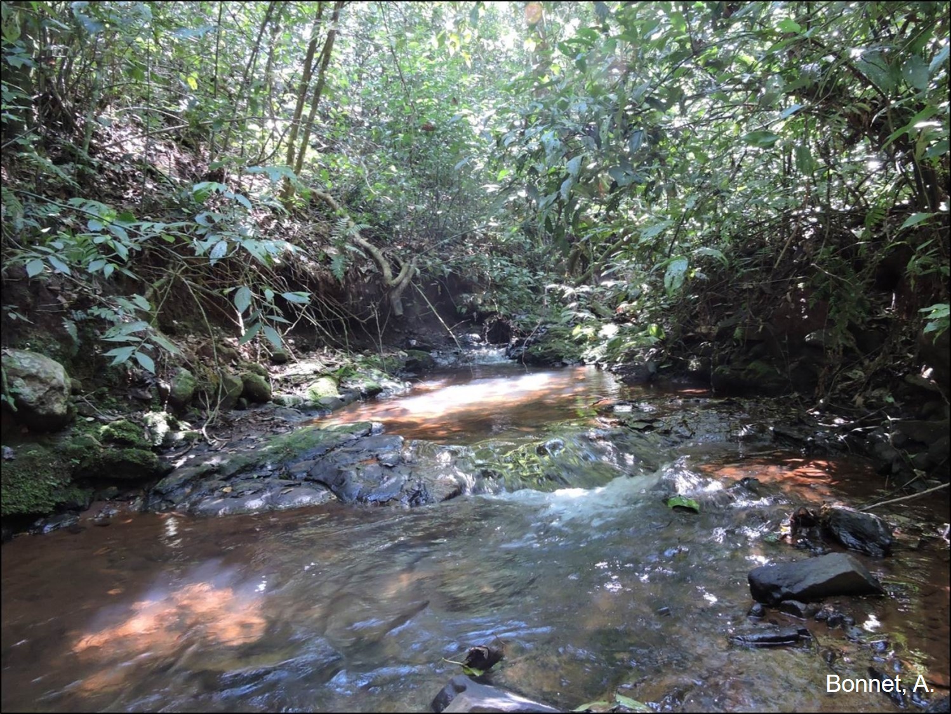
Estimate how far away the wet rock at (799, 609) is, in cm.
225.4
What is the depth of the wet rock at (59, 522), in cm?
347.3
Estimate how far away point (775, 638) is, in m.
2.093
